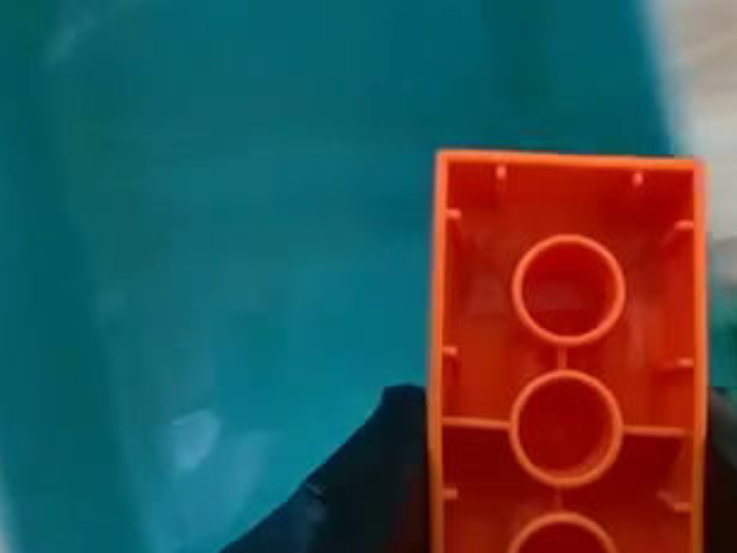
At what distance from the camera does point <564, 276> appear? 8.9 cm
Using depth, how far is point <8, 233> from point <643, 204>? 14.9 cm
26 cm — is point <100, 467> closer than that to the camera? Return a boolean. true
